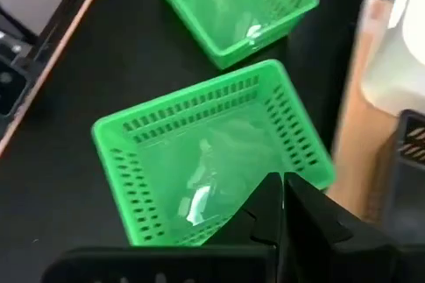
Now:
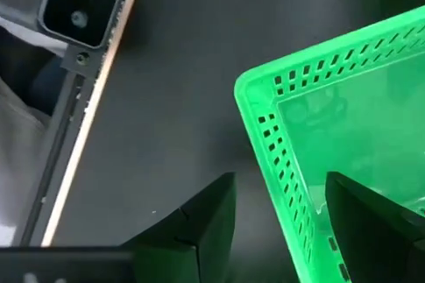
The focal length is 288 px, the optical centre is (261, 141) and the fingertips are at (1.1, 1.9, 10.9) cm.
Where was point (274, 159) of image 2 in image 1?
[127, 182]
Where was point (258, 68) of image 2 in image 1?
[111, 118]
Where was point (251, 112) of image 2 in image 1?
[107, 148]
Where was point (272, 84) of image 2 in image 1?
[124, 130]
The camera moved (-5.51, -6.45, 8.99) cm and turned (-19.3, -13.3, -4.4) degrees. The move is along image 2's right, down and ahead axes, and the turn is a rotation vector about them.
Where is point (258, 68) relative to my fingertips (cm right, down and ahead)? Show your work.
In image 1: (111, 118)
Lens distortion: small
Without the rotation = (111, 118) rotated by (19.3, 13.3, 4.4) degrees = (185, 11)
Shift in x = 185 - 258 = -73 px
Pixels from centre = 185 - 261 = -76 px
Depth = (focal length × move right - pixels from centre × move ahead) / shift = (288 × (-5.51) - (-76) × 8.99) / (-73) = (-1586.88 - (-683.24)) / (-73) = -903.64 / (-73) = 12.4 cm
Right of the camera = (x - centre x) × depth / focal length = (258 - 261) × 12.4 / 288 = -0.1 cm
Down from the camera = (y - centre y) × depth / focal length = (68 - 141) × 12.4 / 288 = -3.1 cm
Offset = (right, down, depth) - fingertips = (-0.1, -3.1, 12.4) - (1.1, 1.9, 10.9) = (-1.2, -5.0, 1.5) cm
Between the fingers? no
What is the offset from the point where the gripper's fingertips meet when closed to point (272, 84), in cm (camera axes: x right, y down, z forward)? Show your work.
In image 1: (124, 130)
Lens distortion: small
Without the rotation = (124, 130) rotated by (19.3, 13.3, 4.4) degrees = (197, 24)
Shift in x = 197 - 272 = -75 px
Pixels from centre = 197 - 261 = -64 px
Depth = (focal length × move right - pixels from centre × move ahead) / shift = (288 × (-5.51) - (-64) × 8.99) / (-75) = (-1586.88 - (-575.36)) / (-75) = -1011.52 / (-75) = 13.5 cm
Right of the camera = (x - centre x) × depth / focal length = (272 - 261) × 13.5 / 288 = 0.5 cm
Down from the camera = (y - centre y) × depth / focal length = (84 - 141) × 13.5 / 288 = -2.7 cm
Offset = (right, down, depth) - fingertips = (0.5, -2.7, 13.5) - (1.1, 1.9, 10.9) = (-0.6, -4.6, 2.6) cm
Between the fingers? no
